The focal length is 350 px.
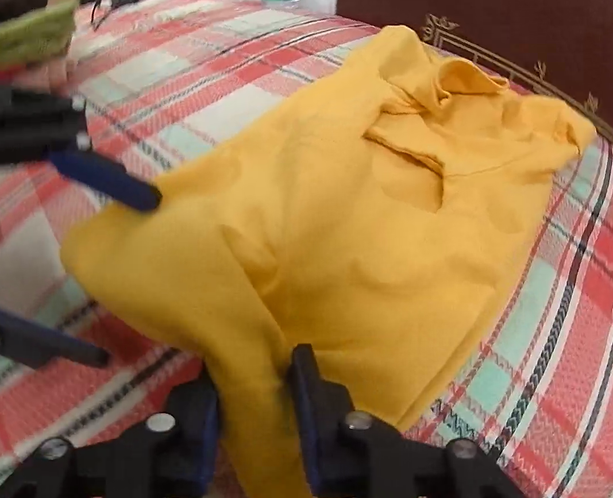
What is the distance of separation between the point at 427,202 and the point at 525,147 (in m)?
0.10

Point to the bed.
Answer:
(588, 366)

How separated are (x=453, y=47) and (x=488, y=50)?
4.9 cm

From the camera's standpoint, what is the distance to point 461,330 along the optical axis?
0.14 meters

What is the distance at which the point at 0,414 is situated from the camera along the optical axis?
0.11 meters

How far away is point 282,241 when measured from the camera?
139 mm

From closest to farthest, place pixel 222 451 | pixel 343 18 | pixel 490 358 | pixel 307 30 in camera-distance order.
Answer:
pixel 222 451
pixel 490 358
pixel 307 30
pixel 343 18

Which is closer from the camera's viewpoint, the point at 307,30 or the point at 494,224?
the point at 494,224

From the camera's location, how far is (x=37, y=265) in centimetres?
17.0

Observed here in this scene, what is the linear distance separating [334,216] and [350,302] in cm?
3.6

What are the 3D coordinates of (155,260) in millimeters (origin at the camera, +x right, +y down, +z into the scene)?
(-55, 4, 122)

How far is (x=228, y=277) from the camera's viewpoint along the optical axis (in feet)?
0.37

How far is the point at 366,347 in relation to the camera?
131 mm

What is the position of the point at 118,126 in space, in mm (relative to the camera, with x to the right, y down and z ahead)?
(-158, -109, 261)

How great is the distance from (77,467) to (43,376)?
0.11 metres

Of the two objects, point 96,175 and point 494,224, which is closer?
point 96,175

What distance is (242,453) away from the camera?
93mm

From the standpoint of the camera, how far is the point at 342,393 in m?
0.09
